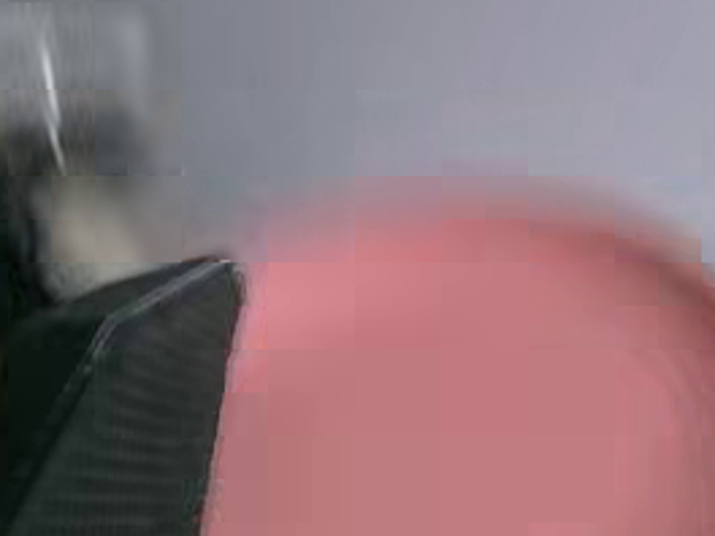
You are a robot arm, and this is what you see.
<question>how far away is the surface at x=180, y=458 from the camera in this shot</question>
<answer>8.8 centimetres.</answer>
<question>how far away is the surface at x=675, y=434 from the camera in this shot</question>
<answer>31.1 centimetres.</answer>
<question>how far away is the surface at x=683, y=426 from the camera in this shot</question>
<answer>31.0 centimetres.</answer>
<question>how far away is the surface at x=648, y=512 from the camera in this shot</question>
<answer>30.3 centimetres.</answer>
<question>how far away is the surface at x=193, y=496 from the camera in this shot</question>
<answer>9.0 centimetres.</answer>
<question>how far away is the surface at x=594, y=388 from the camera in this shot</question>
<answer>32.6 centimetres.</answer>
